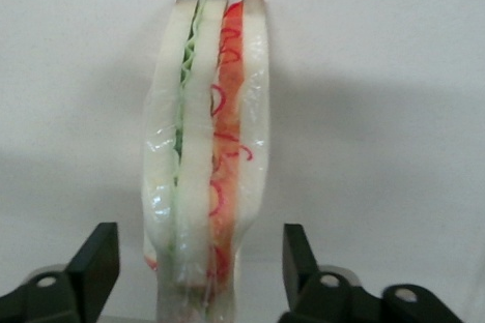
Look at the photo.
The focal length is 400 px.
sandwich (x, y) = 206,156
